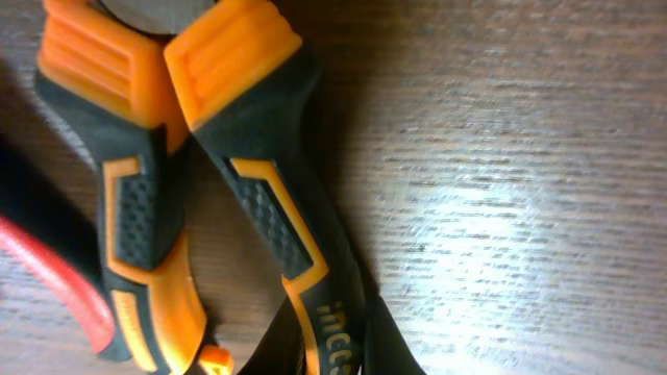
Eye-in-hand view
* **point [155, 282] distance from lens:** 8 cm
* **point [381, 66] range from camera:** 6 cm
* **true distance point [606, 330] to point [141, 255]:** 13 cm
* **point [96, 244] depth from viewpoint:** 9 cm
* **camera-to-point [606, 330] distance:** 10 cm
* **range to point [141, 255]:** 8 cm
